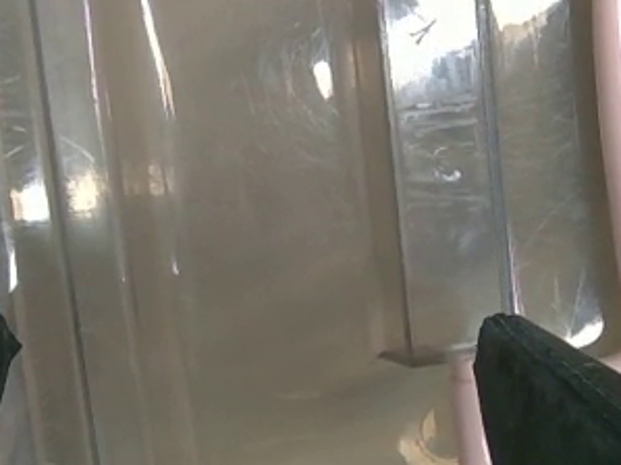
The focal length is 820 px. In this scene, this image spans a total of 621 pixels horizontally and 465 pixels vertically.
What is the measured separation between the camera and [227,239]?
0.16 meters

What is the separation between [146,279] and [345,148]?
0.05m

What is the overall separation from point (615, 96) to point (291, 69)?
6.7 centimetres

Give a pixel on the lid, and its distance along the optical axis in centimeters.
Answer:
(231, 345), 16.3 centimeters

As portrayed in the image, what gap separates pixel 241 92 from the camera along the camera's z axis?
15.9 centimetres

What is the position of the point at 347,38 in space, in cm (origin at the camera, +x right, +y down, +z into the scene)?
(0.7, -3.8, 16.1)

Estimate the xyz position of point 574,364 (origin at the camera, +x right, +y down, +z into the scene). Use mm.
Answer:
(36, 18, 113)

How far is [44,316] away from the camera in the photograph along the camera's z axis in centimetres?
15.5

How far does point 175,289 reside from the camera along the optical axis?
0.527ft

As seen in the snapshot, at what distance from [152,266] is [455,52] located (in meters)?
0.07

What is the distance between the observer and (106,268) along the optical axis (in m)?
0.16

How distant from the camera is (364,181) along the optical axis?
16.5cm

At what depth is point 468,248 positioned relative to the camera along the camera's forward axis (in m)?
0.17

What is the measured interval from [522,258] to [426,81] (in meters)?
0.04

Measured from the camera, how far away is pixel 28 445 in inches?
6.13
